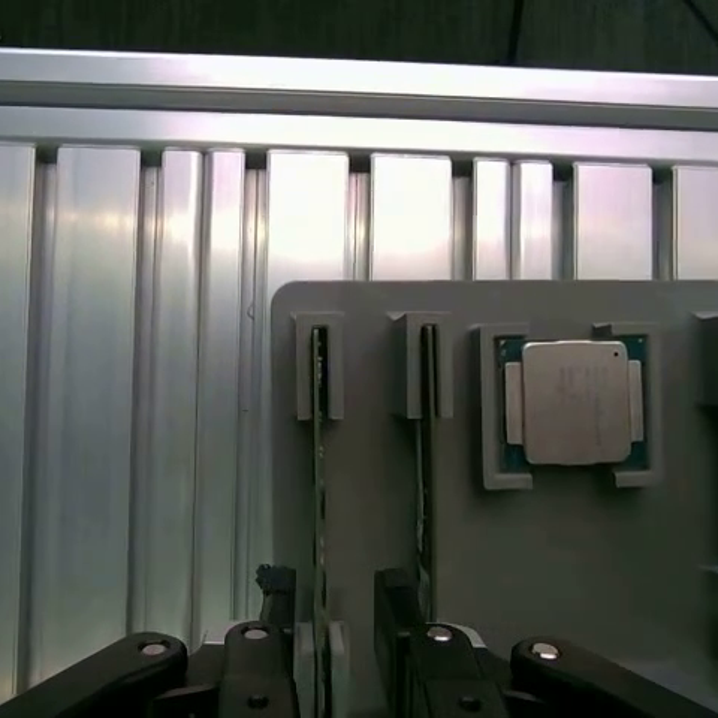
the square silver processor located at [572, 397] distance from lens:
0.20m
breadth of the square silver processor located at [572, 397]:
0.04m
